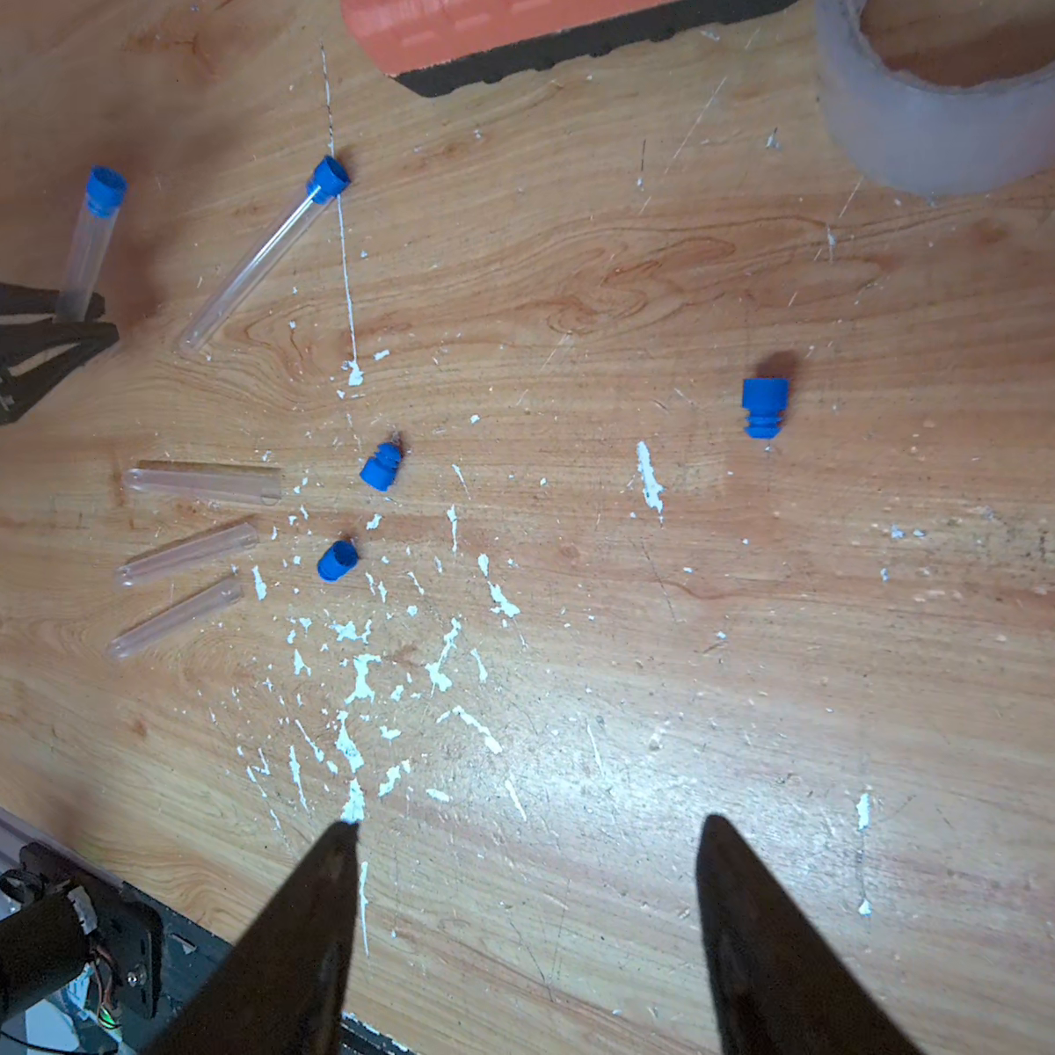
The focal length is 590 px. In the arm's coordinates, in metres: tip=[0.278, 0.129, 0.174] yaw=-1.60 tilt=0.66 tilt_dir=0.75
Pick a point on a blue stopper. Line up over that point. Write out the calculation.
Blue stopper: pixel (762, 389)
Going straight down, the gripper lands at: (726, 646)
Gap right in the image ~ 0.014 m
Gap up in the image ~ 0.092 m
Image right, in the arm's axes = (cos(yaw), sin(yaw)) = (cos(-1.60), sin(-1.60)) = (-0.029, -1.000)
Image up, in the arm's axes = (-sin(yaw), cos(yaw)) = (1.000, -0.029)
Move = gap right * image right + gap up * image up = 0.014 * (-0.029, -1.000) + 0.092 * (1.000, -0.029) = (0.092, -0.017) m
New position = tip + move = (0.278, 0.129) + (0.092, -0.017) = (0.370, 0.112) m
Distance to move = sqrt(0.092**2 + (-0.017)**2) = 0.094 m
Lined up already (within 0.02 m)? 0.094 >= 0.02, so no
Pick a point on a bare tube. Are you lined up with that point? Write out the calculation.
Bare tube: pixel (200, 606)
Going straight down, the gripper lands at: (726, 646)
Gap right in the image ~ -0.336 m
Gap up in the image ~ -0.012 m (measured in the arm's xy plane; from this camera angle, the point appears above the landing spot)
Image right, in the arm's axes = (cos(yaw), sin(yaw)) = (cos(-1.60), sin(-1.60)) = (-0.029, -1.000)
Image up, in the arm's axes = (-sin(yaw), cos(yaw)) = (1.000, -0.029)
Move = gap right * image right + gap up * image up = -0.336 * (-0.029, -1.000) + (-0.012) * (1.000, -0.029) = (-0.002, 0.336) m
New position = tip + move = (0.278, 0.129) + (-0.002, 0.336) = (0.276, 0.465) m
Distance to move = sqrt((-0.002)**2 + 0.336**2) = 0.336 m
Lined up (within 0.02 m)? 0.336 >= 0.02, so no
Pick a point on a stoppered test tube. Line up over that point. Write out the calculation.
Stoppered test tube: pixel (329, 181)
Going straight down, the gripper lands at: (726, 646)
Gap right in the image ~ -0.205 m
Gap up in the image ~ 0.212 m
Image right, in the arm's axes = (cos(yaw), sin(yaw)) = (cos(-1.60), sin(-1.60)) = (-0.029, -1.000)
Image up, in the arm's axes = (-sin(yaw), cos(yaw)) = (1.000, -0.029)
Move = gap right * image right + gap up * image up = -0.205 * (-0.029, -1.000) + 0.212 * (1.000, -0.029) = (0.218, 0.199) m
New position = tip + move = (0.278, 0.129) + (0.218, 0.199) = (0.496, 0.328) m
Distance to move = sqrt(0.218**2 + 0.199**2) = 0.295 m
Lined up already (within 0.02 m)? 0.295 >= 0.02, so no
